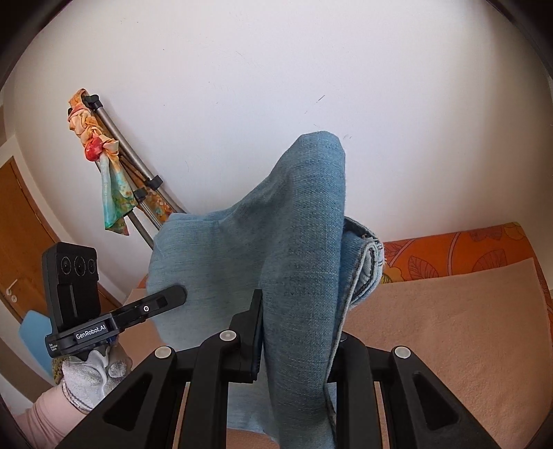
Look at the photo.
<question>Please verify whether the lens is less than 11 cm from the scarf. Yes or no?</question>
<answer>No</answer>
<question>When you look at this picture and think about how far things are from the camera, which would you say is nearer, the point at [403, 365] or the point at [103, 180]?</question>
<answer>The point at [403, 365]</answer>
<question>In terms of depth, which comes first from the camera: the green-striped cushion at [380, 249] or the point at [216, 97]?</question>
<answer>I'd need a view that shows the green-striped cushion, and this one doesn't.</answer>
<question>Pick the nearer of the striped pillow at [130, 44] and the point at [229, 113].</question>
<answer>I can't spot any striped pillow.</answer>
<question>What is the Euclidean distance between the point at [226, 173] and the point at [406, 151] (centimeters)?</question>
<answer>27.1 cm</answer>
